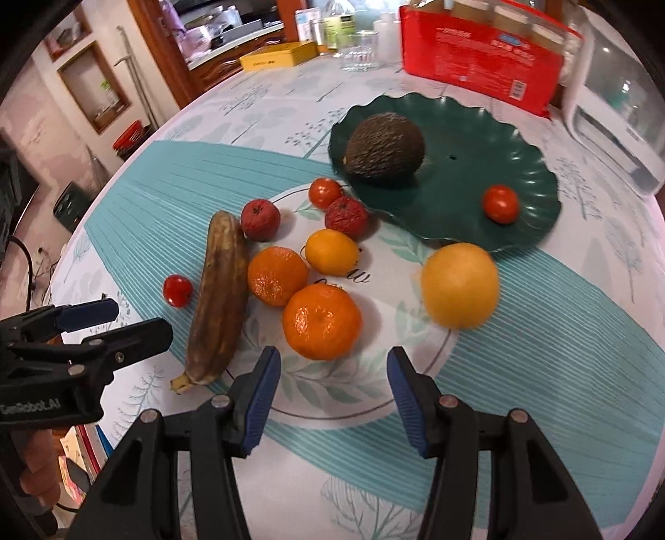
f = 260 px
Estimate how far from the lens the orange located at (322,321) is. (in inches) 5.4in
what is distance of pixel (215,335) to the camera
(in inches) 5.8in
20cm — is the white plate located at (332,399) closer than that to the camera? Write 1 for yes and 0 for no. 1
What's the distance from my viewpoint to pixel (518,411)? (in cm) 6.3cm
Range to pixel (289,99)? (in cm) 32.5cm
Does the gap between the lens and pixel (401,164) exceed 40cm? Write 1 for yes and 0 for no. 0
